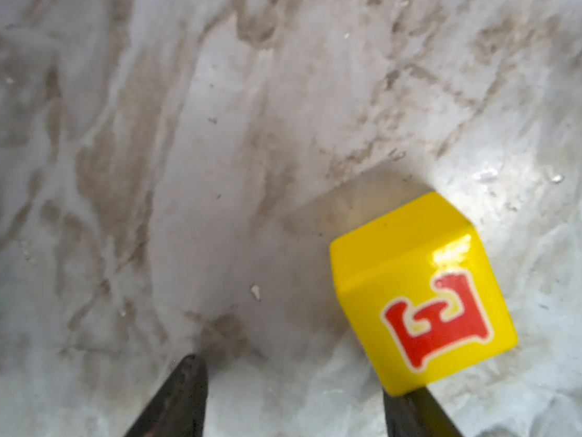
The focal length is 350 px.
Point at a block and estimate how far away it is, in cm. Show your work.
Position in the image: (417, 287)
Edges: (350, 323), (489, 262)
Span in pixels = sqrt((489 - 350)^2 + (323 - 262)^2) = 152 px
Physical span: about 2.9 cm
Distance = focal length * physical span / span in pixels = 350 * 2.9 / 152 = 6.7 cm
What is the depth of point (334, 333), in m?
0.093
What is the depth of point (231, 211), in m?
0.086
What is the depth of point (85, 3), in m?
0.075
